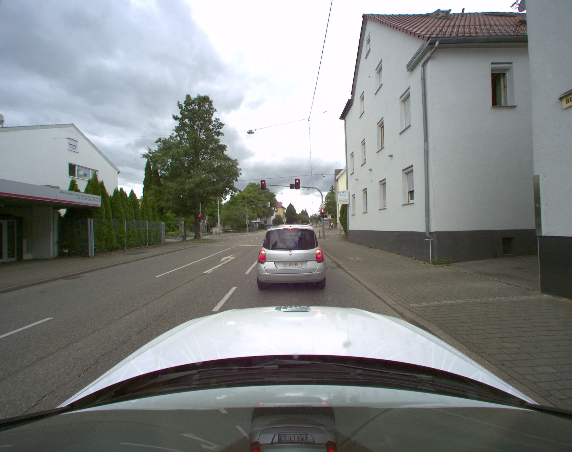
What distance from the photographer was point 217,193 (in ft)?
90.9

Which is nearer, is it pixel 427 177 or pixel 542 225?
pixel 542 225

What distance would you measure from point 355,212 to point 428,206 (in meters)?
7.58

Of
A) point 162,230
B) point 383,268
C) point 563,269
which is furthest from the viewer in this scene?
point 162,230

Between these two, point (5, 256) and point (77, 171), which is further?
point (77, 171)

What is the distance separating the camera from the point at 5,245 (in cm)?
1075

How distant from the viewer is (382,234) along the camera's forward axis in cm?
1070

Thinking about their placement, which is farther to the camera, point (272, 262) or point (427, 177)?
point (427, 177)

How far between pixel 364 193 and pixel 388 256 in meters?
5.58

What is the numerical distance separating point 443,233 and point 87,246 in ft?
58.7

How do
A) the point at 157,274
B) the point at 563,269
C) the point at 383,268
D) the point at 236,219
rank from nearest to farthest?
the point at 563,269 → the point at 383,268 → the point at 157,274 → the point at 236,219

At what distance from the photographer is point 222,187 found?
28013 mm

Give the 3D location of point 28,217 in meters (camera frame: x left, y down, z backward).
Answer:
(14.63, -0.37, -11.95)

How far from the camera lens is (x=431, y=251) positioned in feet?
23.1

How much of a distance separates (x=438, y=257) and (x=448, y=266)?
410 millimetres

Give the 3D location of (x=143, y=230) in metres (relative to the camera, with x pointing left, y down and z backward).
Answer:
(11.38, 0.46, -16.64)

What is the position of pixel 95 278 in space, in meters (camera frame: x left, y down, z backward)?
(6.77, 1.83, -7.44)

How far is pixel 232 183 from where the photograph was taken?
99.4ft

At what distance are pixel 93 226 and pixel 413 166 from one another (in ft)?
54.7

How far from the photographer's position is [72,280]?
23.6 feet

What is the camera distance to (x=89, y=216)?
1242cm

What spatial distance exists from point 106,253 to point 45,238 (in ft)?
9.21

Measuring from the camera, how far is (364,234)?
13.3 metres
